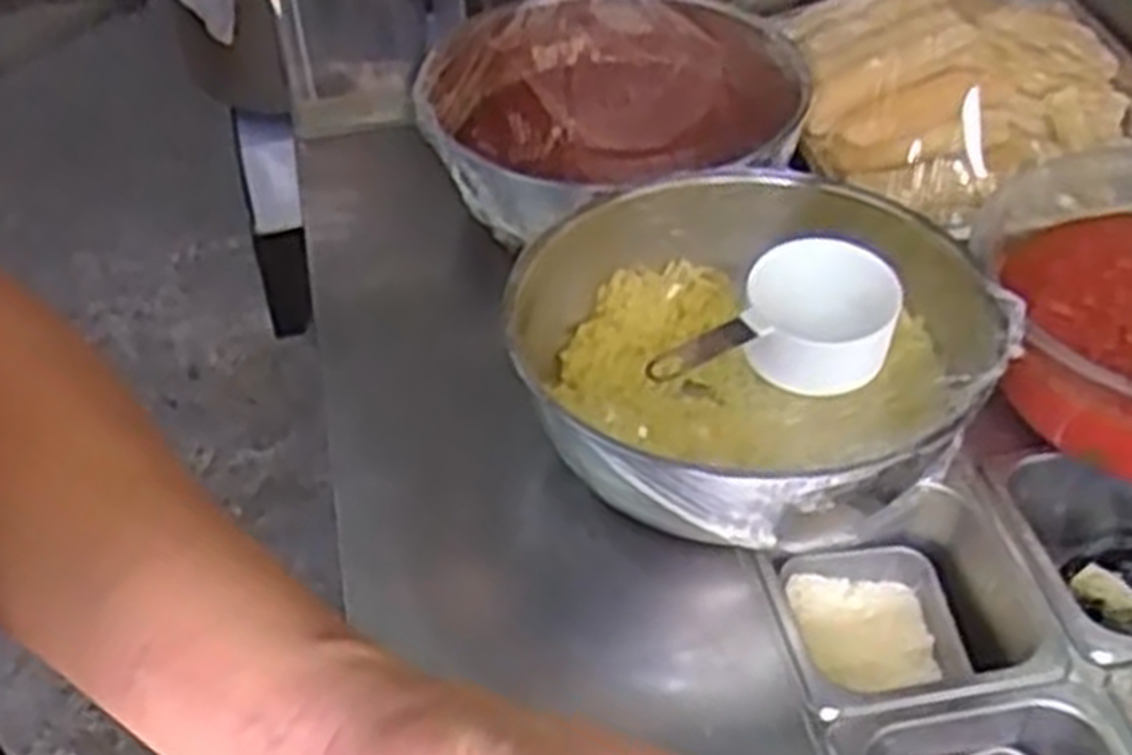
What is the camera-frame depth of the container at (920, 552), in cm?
80.7
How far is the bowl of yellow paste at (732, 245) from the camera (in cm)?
82.8
